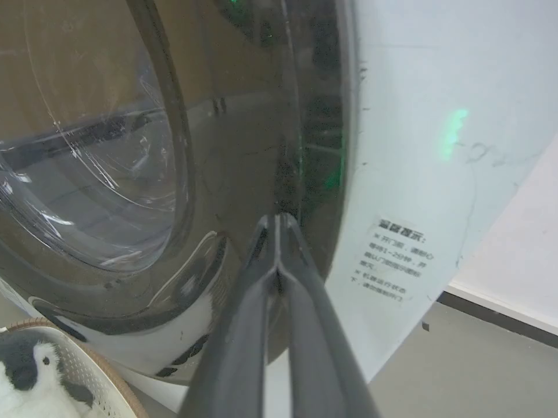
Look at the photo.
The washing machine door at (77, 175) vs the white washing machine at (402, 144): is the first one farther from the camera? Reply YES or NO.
YES
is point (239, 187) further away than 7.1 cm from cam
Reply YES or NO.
YES
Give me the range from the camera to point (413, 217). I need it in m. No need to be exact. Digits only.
0.14
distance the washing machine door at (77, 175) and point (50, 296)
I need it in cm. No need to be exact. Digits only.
14
